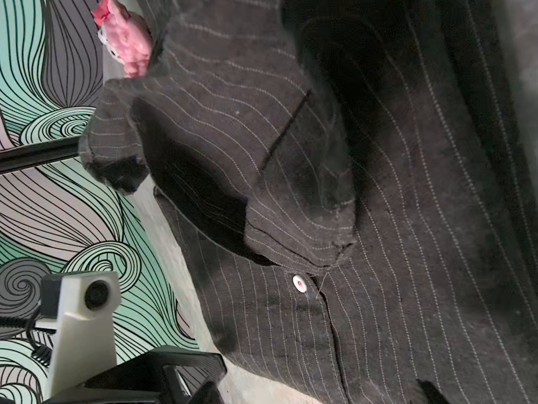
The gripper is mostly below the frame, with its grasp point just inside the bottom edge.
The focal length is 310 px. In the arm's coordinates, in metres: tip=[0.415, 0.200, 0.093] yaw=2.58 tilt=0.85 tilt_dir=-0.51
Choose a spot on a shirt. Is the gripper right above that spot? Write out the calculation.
Shirt: pixel (373, 274)
Going straight down, the gripper lands at: (420, 299)
Error right in the picture ~ -0.023 m
Error up in the picture ~ 0.001 m
Picture right, in the arm's axes = (cos(yaw), sin(yaw)) = (cos(2.58), sin(2.58)) = (-0.846, 0.533)
Picture up, in the arm's axes = (-sin(yaw), cos(yaw)) = (-0.533, -0.846)
Move = error right * picture right + error up * picture up = -0.023 * (-0.846, 0.533) + 0.001 * (-0.533, -0.846) = (0.019, -0.013) m
Target = tip + move = (0.415, 0.200) + (0.019, -0.013) = (0.434, 0.187) m
Distance to move = sqrt(0.019**2 + (-0.013)**2) = 0.023 m
Lined up (within 0.02 m)? 0.023 >= 0.02, so no
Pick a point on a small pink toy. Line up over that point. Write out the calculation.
Small pink toy: pixel (124, 37)
Going straight down, the gripper lands at: (420, 299)
Error right in the picture ~ -0.280 m
Error up in the picture ~ 0.092 m
Picture right, in the arm's axes = (cos(yaw), sin(yaw)) = (cos(2.58), sin(2.58)) = (-0.846, 0.533)
Picture up, in the arm's axes = (-sin(yaw), cos(yaw)) = (-0.533, -0.846)
Move = error right * picture right + error up * picture up = -0.280 * (-0.846, 0.533) + 0.092 * (-0.533, -0.846) = (0.188, -0.227) m
Target = tip + move = (0.415, 0.200) + (0.188, -0.227) = (0.603, -0.027) m
Distance to move = sqrt(0.188**2 + (-0.227)**2) = 0.295 m
Lined up already (within 0.02 m)? 0.295 >= 0.02, so no
